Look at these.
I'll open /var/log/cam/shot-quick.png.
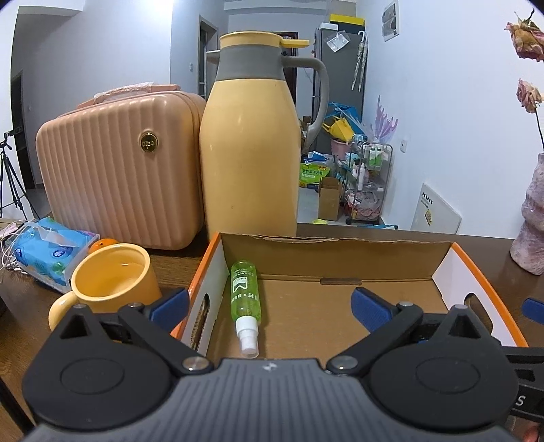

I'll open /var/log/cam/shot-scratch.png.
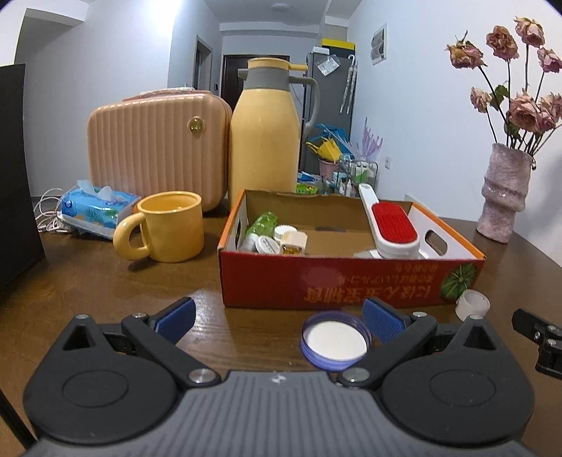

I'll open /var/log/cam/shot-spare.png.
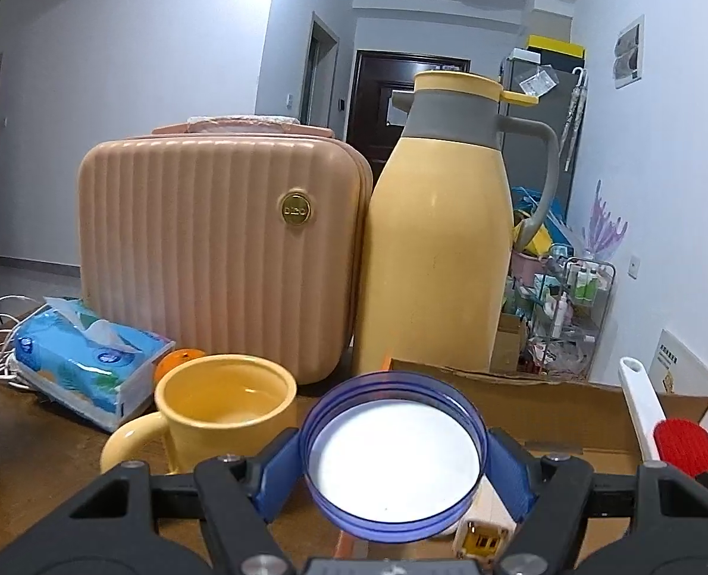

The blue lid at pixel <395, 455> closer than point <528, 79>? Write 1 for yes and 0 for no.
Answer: 1
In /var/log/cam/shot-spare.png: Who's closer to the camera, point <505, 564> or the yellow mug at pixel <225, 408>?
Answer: That's point <505, 564>.
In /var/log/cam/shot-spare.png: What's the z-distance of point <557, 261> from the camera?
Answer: The depth is 79.4 inches.
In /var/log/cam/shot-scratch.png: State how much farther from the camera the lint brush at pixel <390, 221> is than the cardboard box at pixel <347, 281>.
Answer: Depth difference is 2.3 inches.
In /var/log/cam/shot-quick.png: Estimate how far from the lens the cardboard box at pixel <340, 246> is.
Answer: Depth: 12.0 inches.
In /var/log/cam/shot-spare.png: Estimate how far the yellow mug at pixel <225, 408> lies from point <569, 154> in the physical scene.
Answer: About 113.6 inches.
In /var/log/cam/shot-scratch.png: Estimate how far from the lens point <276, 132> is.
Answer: 17.5 inches or so.
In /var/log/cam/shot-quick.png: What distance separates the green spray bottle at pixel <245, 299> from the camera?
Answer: Close to 10.3 inches.
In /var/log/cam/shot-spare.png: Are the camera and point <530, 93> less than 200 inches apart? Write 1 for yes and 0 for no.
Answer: 1
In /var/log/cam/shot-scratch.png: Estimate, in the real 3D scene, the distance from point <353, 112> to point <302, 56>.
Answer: Around 83.1 inches.
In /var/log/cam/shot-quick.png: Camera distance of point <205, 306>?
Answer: The camera is 9.8 inches from point <205, 306>.
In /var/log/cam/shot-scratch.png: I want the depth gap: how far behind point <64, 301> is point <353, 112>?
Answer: It's 95.6 inches deeper.
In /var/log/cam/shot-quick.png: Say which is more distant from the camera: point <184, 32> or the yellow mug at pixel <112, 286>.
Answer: I'd go with point <184, 32>.
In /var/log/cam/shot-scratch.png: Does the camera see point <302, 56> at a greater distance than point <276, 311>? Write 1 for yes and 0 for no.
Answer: 1
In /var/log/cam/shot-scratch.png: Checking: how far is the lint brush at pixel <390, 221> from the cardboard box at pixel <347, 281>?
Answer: The distance is about 4.5 inches.
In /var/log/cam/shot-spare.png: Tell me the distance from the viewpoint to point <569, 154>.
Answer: The camera is 101.8 inches from point <569, 154>.
